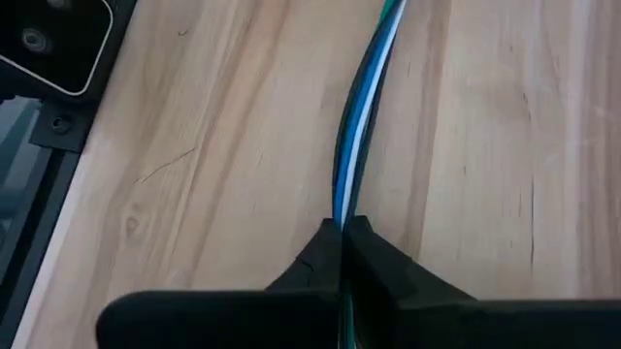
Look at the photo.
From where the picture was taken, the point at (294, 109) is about four inches away.
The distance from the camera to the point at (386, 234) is three inches.
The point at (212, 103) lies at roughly four inches from the camera.
